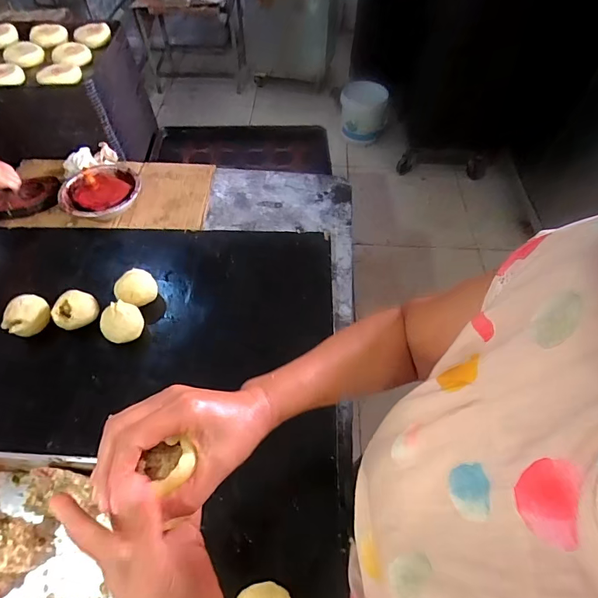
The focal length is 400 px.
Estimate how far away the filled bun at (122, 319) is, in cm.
75.1
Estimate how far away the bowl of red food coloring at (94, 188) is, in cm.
98.5
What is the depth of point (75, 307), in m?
0.732
